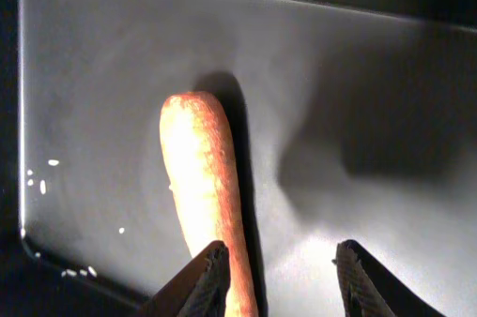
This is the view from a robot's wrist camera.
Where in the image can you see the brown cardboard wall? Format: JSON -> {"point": null}
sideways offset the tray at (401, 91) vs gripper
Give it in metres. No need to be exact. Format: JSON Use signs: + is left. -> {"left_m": -0.04}
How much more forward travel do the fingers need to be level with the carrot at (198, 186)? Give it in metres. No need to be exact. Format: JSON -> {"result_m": 0.02}
